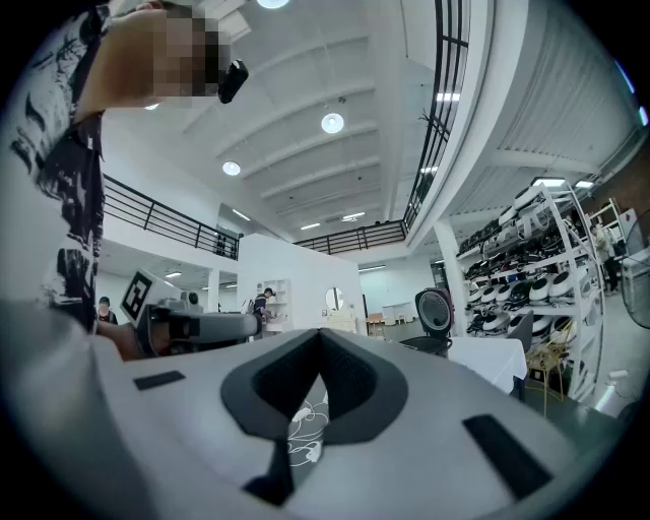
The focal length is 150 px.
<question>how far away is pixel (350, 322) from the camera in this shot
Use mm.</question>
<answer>3287mm</answer>
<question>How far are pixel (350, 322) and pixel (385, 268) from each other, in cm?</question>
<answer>328.5cm</answer>
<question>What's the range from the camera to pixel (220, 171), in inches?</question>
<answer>188.2in</answer>
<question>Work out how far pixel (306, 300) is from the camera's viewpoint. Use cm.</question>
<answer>387.2cm</answer>
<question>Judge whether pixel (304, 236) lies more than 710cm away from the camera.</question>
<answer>Yes</answer>
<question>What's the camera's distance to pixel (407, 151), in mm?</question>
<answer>4778mm</answer>
